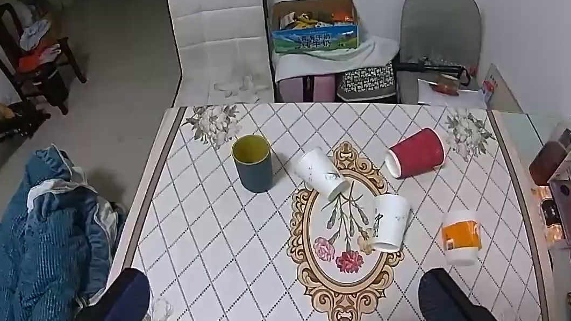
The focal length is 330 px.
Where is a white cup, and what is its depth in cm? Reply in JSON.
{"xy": [322, 172], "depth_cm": 61.0}
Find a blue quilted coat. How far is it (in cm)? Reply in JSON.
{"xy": [28, 261], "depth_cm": 80.8}
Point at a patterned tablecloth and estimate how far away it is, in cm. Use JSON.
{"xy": [226, 293], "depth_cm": 53.9}
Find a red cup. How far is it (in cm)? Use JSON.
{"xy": [416, 151], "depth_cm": 61.6}
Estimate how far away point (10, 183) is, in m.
1.616
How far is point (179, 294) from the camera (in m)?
0.540
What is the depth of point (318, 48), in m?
1.224
